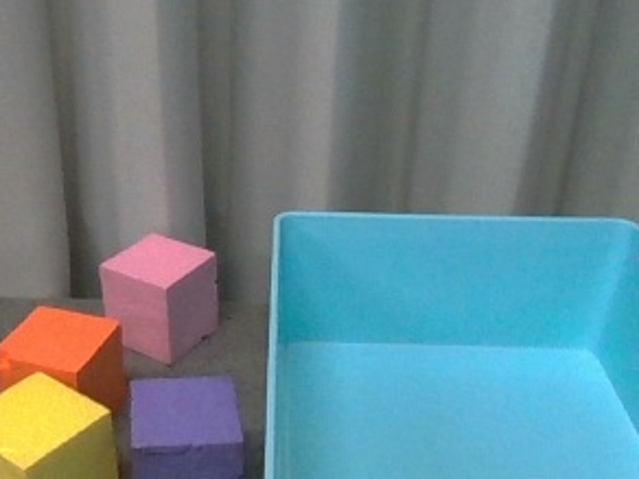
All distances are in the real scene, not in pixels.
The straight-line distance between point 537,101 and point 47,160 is 36.4cm.
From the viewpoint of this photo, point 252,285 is 73.2cm away.
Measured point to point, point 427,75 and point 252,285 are 21.9cm apart.
